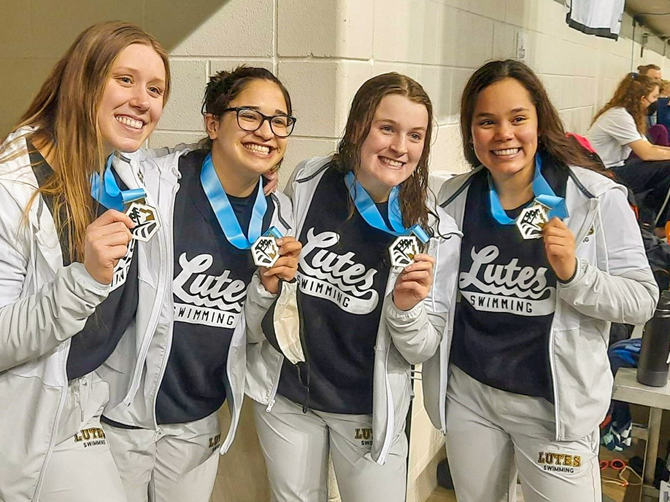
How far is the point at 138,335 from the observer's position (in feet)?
5.70

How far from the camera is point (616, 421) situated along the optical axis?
327 centimetres

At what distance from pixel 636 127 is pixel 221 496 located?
16.8 feet

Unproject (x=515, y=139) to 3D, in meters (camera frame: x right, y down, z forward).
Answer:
(0.48, -0.30, 1.90)

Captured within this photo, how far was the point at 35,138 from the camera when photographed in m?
1.53

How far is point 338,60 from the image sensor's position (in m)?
2.25

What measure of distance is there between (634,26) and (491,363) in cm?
1042

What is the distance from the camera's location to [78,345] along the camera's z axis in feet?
5.33

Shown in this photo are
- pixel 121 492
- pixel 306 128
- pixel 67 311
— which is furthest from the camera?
pixel 306 128

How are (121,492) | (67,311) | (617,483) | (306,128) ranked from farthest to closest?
(617,483)
(306,128)
(121,492)
(67,311)

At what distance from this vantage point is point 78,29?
2561 mm

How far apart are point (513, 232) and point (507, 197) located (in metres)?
0.12

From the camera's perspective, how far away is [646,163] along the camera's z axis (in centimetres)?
587

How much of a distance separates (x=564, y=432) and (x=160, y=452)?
109 cm

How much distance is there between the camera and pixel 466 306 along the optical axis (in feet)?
6.59

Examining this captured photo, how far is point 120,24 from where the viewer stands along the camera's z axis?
1.63 m

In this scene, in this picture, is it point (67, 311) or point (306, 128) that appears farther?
point (306, 128)

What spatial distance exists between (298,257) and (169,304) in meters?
0.36

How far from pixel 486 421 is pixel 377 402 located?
0.34m

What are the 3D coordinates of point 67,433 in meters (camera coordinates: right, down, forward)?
(-0.63, 0.43, 1.60)

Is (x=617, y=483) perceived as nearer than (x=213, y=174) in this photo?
No

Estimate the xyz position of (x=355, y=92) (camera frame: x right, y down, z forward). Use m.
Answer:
(0.07, -0.52, 2.31)

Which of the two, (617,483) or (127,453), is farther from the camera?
(617,483)
